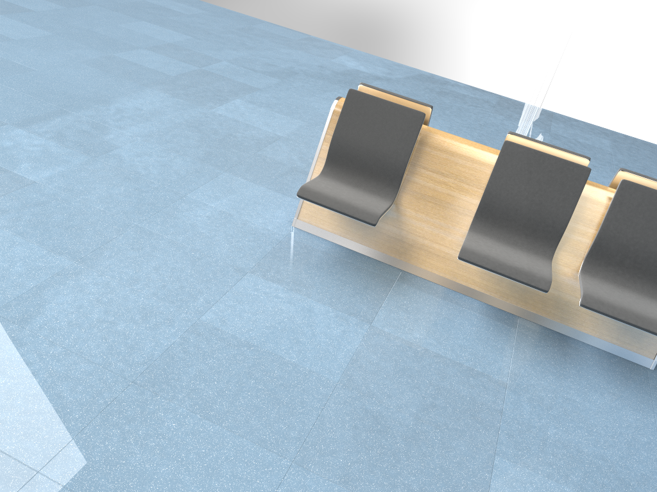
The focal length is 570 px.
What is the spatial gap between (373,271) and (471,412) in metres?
1.09

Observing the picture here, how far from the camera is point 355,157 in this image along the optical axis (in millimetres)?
3463

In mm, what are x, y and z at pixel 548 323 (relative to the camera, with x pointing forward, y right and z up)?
(3319, 1286, -451)

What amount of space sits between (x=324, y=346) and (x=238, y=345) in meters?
0.42

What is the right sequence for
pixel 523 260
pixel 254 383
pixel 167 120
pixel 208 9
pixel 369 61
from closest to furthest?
pixel 254 383 → pixel 523 260 → pixel 167 120 → pixel 369 61 → pixel 208 9

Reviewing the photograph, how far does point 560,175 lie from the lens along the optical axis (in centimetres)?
316

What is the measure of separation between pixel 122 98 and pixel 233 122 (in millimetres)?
970

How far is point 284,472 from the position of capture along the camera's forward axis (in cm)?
214

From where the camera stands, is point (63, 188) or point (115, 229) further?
point (63, 188)

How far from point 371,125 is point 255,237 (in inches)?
38.5

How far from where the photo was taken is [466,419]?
8.43 feet

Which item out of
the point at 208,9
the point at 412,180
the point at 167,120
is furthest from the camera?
the point at 208,9

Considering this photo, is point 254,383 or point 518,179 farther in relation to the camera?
point 518,179

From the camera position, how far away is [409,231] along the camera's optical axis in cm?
348

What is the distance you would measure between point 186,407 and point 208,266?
1.00 meters

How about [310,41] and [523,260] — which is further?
[310,41]

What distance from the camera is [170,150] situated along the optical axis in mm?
4236

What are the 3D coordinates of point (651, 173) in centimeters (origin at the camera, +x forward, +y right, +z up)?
(637, 362, 82)

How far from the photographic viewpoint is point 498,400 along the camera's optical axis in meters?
2.71

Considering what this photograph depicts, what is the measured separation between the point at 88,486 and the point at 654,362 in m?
2.93

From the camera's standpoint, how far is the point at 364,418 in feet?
8.02

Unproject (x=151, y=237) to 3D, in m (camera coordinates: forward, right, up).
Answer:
(3.24, -1.01, 0.05)

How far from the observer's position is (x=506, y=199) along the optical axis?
10.6 feet
